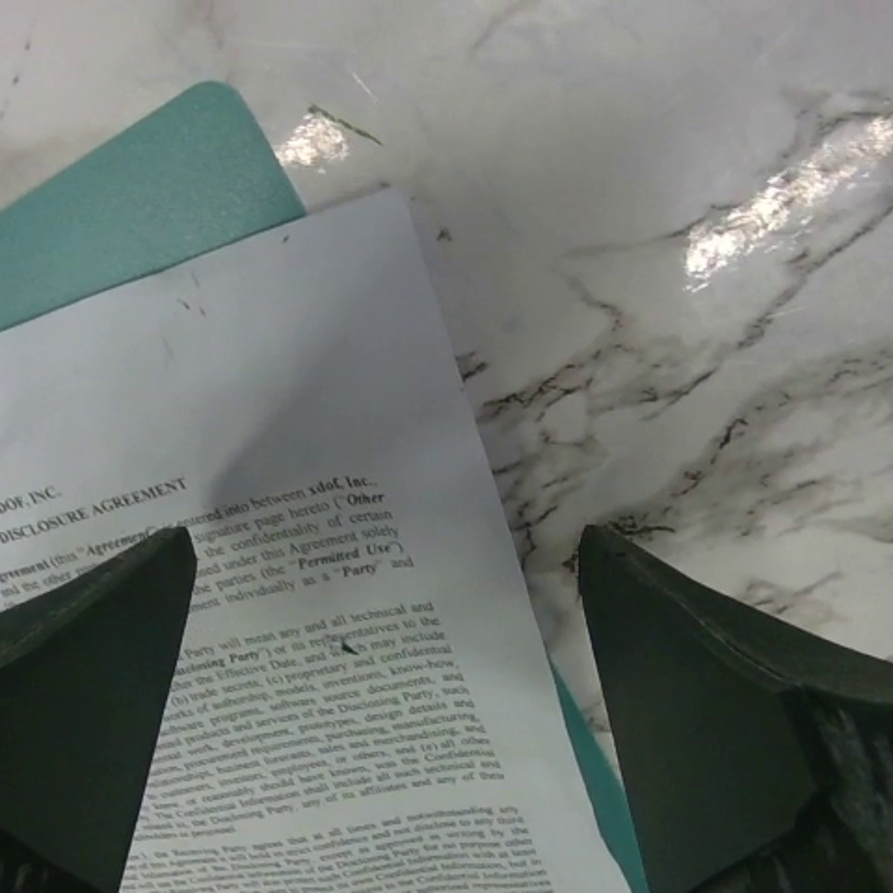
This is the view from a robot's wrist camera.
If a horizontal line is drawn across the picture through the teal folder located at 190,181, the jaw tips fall below it.
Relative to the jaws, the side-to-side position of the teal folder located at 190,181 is 33 millimetres to the left.
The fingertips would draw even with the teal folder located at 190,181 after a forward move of 40 millimetres.
